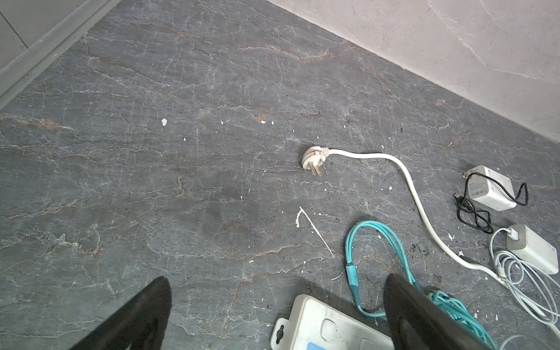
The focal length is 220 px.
The point at (70,127) is at a depth of 24 cm.
The distance from the point at (88,262) to the point at (49,30) is 36 cm.
In camera coordinates, the point at (88,262) has a depth of 20 cm.
Between the point at (128,177) and the point at (182,81), the one that lies farther from the camera is the point at (182,81).
The point at (242,35) lies at roughly 37 cm from the camera.
In the comparison between the point at (49,30) and the point at (63,335), the closer to the camera is the point at (63,335).
The point at (70,127) and the point at (182,81) sit about 14 cm from each other.
Measured point to point, the point at (242,35) and the point at (63,335) are 41 cm apart.
